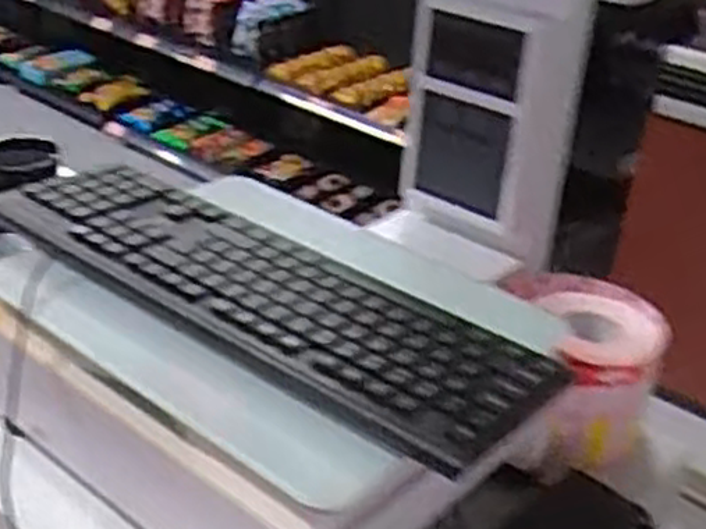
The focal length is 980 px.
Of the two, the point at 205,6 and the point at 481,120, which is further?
the point at 205,6

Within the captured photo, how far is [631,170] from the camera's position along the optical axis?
216.3 centimetres

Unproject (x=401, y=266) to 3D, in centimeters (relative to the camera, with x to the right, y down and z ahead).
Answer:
(3.5, 0.2, 70.2)

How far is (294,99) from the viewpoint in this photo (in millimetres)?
2459

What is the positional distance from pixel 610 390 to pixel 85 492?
372mm

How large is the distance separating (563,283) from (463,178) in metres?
0.115

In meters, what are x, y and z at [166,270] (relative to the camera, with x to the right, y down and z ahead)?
(-0.121, 0.004, 0.632)

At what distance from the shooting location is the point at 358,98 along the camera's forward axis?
2414 mm

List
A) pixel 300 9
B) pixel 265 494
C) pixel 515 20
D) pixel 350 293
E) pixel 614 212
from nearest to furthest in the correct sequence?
1. pixel 265 494
2. pixel 350 293
3. pixel 515 20
4. pixel 614 212
5. pixel 300 9

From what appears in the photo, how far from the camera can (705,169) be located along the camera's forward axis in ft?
6.148

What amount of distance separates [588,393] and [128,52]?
95.42 inches

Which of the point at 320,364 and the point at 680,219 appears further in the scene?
the point at 680,219

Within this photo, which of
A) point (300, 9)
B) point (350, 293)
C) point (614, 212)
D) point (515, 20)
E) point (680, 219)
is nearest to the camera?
point (350, 293)

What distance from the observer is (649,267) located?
6.915 feet

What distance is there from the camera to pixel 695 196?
1931 mm

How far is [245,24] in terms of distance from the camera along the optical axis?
274.5 cm

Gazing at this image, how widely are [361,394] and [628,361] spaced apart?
24.9 cm

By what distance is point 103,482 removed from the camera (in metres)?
0.673

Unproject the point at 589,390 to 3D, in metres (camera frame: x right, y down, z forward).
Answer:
(0.164, 0.087, 0.679)

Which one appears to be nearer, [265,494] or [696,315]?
[265,494]

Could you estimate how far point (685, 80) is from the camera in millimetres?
1821

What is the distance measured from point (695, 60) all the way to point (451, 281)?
1.303 metres

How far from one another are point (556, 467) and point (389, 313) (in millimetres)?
195
